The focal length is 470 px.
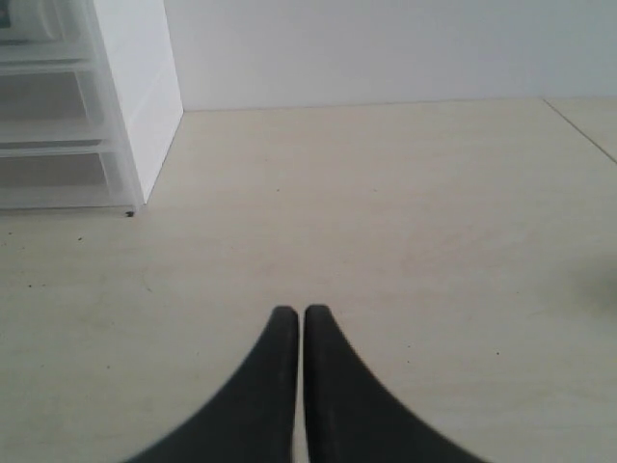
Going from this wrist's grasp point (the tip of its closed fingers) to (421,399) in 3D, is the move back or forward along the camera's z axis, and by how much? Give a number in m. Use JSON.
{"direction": "forward", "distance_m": 0.177}

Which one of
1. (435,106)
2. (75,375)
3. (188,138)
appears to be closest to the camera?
(75,375)

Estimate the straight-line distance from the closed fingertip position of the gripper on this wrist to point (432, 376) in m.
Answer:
0.220

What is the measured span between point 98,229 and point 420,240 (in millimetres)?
299

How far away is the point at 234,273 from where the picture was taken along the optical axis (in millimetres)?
395

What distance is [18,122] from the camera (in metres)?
0.427

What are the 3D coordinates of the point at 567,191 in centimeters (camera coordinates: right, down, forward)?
(26.2, -2.0, 48.3)

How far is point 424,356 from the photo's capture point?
323 millimetres

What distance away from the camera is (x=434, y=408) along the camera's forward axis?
29.2cm

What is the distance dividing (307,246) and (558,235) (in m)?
0.223

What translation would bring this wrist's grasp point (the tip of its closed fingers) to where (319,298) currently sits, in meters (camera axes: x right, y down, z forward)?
(0.010, 0.036, 0.249)

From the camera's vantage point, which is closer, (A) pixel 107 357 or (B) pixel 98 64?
(A) pixel 107 357

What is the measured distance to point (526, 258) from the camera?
0.401 meters

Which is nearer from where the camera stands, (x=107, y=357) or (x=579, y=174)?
(x=107, y=357)

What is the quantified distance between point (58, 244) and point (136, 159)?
10.3 centimetres

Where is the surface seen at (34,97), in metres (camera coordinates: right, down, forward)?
(-0.234, -0.098, 0.412)

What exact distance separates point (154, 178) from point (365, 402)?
0.480m

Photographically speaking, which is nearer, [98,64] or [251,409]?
[251,409]

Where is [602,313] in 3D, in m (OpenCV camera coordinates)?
(0.215, 0.075, 0.350)

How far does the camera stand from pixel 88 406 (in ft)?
0.983

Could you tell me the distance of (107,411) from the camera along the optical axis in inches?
11.66

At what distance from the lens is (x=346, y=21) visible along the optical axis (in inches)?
23.85

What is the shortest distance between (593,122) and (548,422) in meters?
0.463

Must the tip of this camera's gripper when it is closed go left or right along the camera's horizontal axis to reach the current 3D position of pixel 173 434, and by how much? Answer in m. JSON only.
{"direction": "left", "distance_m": 0.018}

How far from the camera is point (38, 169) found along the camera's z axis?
452 millimetres

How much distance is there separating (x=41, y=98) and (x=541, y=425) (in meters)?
0.448

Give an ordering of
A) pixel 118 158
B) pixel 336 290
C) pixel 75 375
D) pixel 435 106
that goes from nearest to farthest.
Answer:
pixel 75 375 < pixel 336 290 < pixel 118 158 < pixel 435 106
